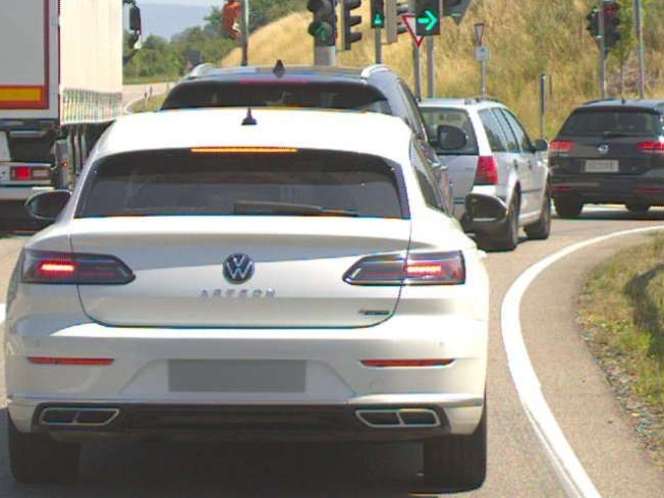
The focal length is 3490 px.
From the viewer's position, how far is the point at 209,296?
12.4 meters

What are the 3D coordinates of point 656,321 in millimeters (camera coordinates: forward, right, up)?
(23162, 2148, -477)

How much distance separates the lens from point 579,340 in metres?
21.2

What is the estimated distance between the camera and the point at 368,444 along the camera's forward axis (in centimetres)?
1254

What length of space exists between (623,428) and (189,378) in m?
4.10

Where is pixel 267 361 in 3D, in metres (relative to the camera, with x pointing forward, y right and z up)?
(12.39, -0.23, -0.39)

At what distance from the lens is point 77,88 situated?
35.1m

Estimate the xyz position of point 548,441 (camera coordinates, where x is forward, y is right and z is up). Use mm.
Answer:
(15161, 938, -827)

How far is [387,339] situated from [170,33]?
39.5 metres

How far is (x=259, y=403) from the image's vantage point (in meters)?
12.3

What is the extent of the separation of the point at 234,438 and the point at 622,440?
316 centimetres

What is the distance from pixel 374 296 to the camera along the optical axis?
1241 cm

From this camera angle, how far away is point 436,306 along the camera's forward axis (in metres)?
12.4

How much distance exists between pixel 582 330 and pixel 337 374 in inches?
393

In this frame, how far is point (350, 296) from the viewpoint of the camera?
40.7 ft

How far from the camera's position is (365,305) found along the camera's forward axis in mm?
12374

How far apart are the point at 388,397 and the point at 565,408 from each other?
4511 millimetres
